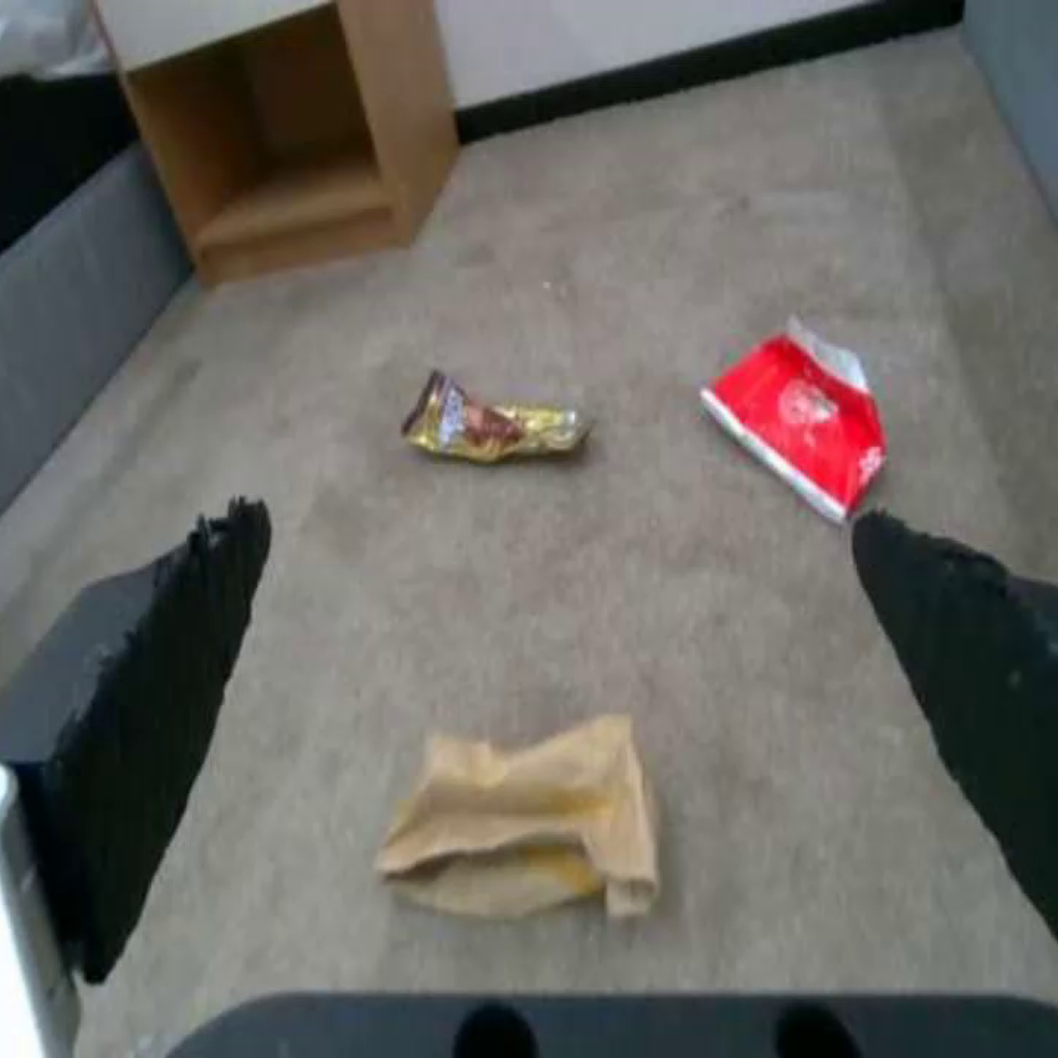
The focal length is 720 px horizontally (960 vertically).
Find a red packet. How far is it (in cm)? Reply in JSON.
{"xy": [795, 401], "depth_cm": 60.6}
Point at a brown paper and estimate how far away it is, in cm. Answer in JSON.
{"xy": [501, 835], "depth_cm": 41.5}
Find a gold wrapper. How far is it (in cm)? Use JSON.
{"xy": [447, 423], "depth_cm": 75.6}
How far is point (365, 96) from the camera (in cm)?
101.9
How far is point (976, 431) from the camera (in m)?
0.58
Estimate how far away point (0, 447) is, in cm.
94.0
